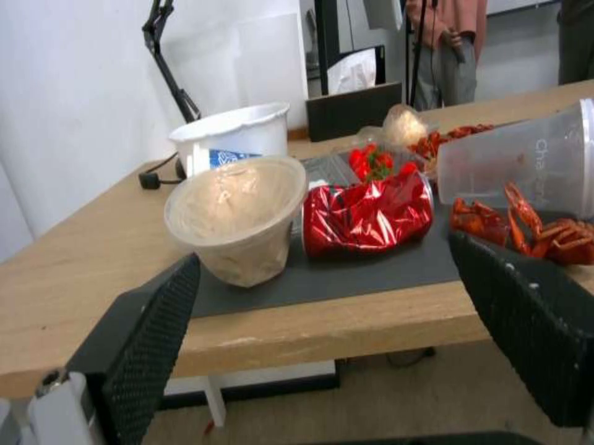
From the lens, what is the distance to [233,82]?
2.611ft

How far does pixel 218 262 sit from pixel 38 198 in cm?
97.4

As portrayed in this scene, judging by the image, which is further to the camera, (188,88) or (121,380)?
(188,88)

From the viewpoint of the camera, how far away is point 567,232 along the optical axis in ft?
0.784

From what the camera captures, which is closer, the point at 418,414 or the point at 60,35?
the point at 60,35

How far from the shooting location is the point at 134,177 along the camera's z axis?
767mm

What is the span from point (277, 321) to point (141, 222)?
35.0cm

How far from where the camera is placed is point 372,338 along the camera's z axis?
233 millimetres

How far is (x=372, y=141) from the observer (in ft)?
1.975

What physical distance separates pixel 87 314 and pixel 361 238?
0.283m

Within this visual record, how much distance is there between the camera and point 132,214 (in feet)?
1.752

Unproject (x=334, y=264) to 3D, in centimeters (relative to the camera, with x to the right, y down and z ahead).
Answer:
(3.4, 2.8, 30.1)

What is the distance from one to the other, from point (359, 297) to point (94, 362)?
216 mm

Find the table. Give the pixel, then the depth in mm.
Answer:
[73,265], 407 mm

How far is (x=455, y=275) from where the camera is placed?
26.2cm

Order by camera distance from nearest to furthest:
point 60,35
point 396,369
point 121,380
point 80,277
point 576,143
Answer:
point 121,380, point 576,143, point 80,277, point 60,35, point 396,369

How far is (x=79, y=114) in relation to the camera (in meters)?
0.827

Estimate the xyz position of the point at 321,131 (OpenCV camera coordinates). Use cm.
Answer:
(5.2, -17.1, 72.4)
